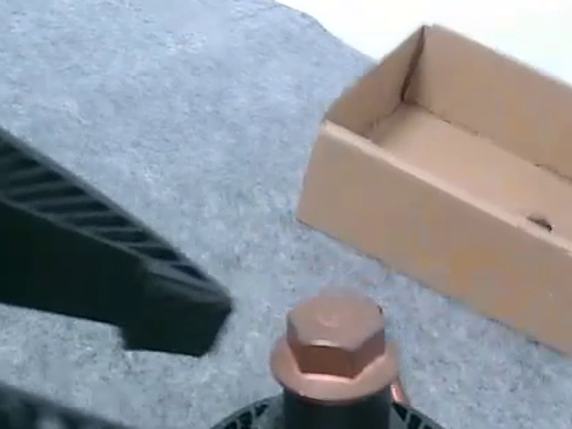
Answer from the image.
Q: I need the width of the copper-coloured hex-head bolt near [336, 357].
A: 2.0 centimeters
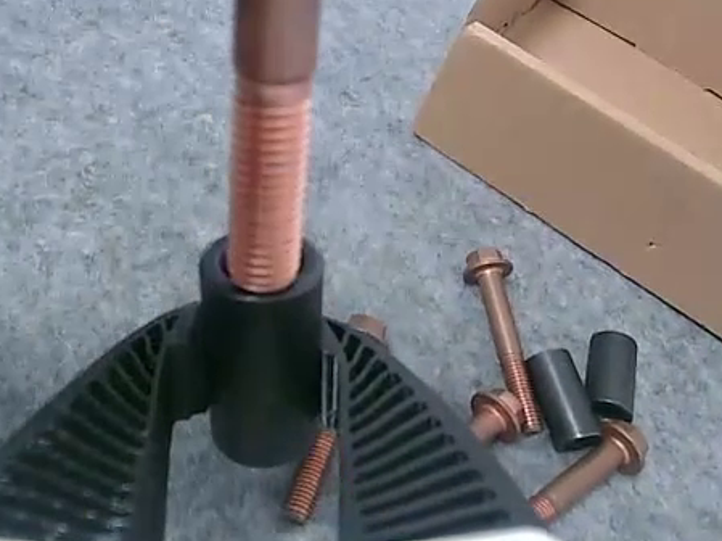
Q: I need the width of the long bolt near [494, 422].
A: 1.7 centimeters
